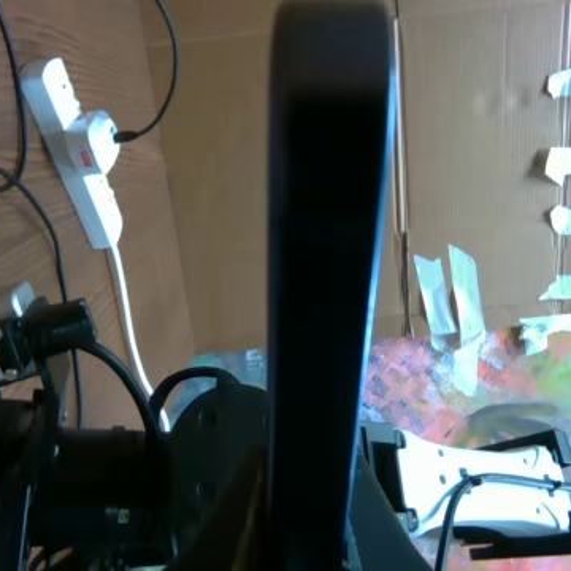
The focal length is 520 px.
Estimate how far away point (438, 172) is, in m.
0.96
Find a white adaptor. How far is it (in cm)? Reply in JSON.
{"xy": [76, 132], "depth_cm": 48.7}
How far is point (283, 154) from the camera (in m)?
0.04
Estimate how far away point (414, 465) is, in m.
0.32
